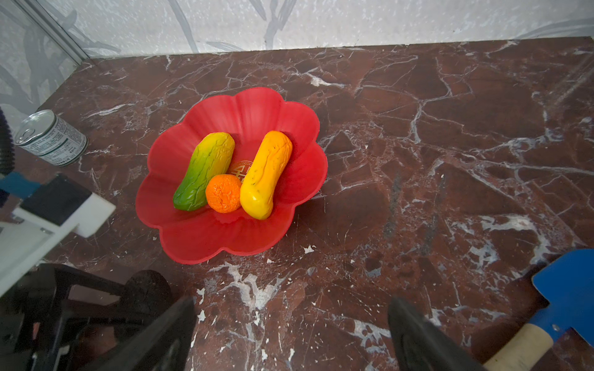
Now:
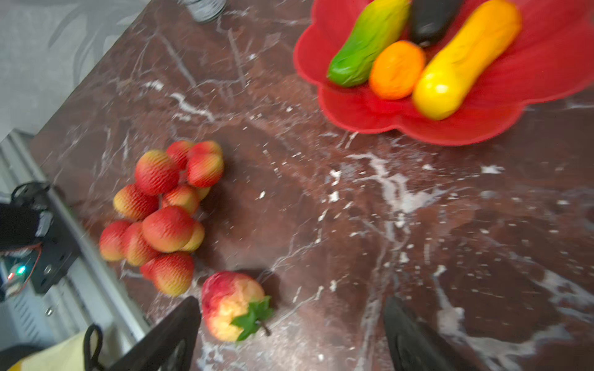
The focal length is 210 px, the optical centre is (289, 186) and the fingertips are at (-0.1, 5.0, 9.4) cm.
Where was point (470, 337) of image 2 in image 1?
out of view
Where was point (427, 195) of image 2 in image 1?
[272, 286]
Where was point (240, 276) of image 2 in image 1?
out of view
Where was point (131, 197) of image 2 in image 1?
out of view
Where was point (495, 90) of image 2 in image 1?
[292, 189]
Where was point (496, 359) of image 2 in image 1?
out of view
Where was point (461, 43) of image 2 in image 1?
[255, 168]
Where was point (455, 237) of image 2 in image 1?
[296, 317]
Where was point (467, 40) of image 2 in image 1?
[259, 165]
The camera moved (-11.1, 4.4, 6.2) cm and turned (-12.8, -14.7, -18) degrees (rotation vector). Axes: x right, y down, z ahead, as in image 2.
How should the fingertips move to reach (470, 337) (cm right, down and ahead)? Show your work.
In image 1: out of view, so can't triangulate
Estimated depth ≈ 16.1 cm
Right of the camera ≈ 14.0 cm
Down from the camera ≈ 10.9 cm
From the fingertips = (right, down, depth) - fingertips = (14.0, 10.9, 16.1) - (-0.1, 5.0, 9.4) = (14.1, 5.9, 6.7) cm
Is that point where the fingertips would close? no
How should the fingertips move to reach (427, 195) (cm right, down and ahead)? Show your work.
In image 1: (272, 286)
Lens distortion: small
Corrected for the turn = (272, 286) rotated by (12.8, 14.7, 18) degrees = (304, 232)
Parallax in x = 304 - 427 = -123 px
Pixels from centre = 304 - 289 = 15 px
Depth = (focal length × move right - pixels from centre × move ahead) / parallax = (210 × (-11.1) - 15 × 6.2) / (-123) = (-2331 - 93) / (-123) = -2424 / (-123) = 19.7 cm
Right of the camera = (x - centre x) × depth / focal length = (427 - 289) × 19.7 / 210 = 12.9 cm
Down from the camera = (y - centre y) × depth / focal length = (195 - 186) × 19.7 / 210 = 0.8 cm
From the fingertips = (right, down, depth) - fingertips = (12.9, 0.8, 19.7) - (-0.1, 5.0, 9.4) = (13.0, -4.2, 10.3) cm
Is that point where the fingertips would close? no
